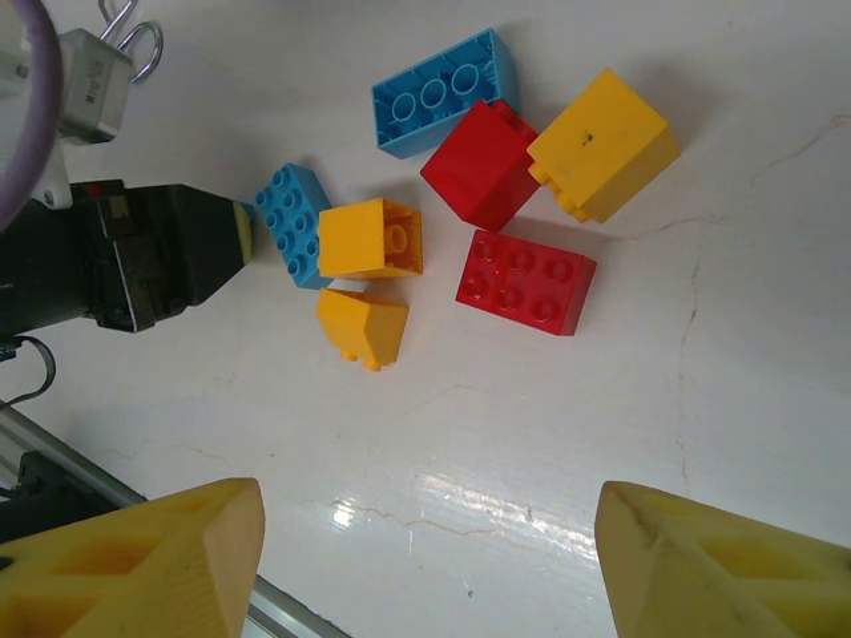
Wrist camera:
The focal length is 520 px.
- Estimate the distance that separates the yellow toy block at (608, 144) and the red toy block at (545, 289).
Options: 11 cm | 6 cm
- 6 cm
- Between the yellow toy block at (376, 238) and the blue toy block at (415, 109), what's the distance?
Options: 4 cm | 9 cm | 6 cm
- 6 cm
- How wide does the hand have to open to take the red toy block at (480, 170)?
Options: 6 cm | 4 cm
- 4 cm
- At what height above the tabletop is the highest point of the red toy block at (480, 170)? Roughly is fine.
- 3 cm
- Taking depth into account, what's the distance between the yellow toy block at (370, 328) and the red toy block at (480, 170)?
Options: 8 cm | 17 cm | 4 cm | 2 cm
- 8 cm
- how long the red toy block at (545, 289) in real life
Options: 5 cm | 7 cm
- 5 cm
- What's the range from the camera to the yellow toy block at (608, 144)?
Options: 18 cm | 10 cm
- 18 cm
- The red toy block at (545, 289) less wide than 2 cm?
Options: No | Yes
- No
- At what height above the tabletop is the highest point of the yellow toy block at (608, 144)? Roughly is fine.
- 3 cm
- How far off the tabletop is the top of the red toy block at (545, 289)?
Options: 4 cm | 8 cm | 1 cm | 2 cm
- 2 cm
